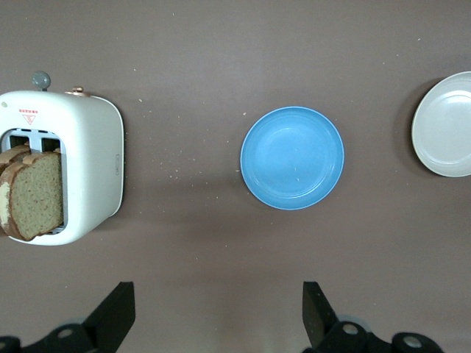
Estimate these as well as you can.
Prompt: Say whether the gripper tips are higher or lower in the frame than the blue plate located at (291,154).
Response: lower

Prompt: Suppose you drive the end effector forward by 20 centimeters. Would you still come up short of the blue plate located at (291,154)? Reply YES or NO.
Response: YES

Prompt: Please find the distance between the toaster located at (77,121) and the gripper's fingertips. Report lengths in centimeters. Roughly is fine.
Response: 34 centimeters

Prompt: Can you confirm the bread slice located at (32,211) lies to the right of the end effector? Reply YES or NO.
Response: NO

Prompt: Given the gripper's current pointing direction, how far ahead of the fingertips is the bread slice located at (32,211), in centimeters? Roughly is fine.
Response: 20 centimeters

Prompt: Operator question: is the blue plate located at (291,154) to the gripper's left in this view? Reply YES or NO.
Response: NO

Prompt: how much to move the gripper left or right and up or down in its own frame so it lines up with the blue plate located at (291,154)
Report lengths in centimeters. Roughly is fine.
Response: 11 centimeters to the right and 8 centimeters up

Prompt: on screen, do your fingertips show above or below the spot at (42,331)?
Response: above

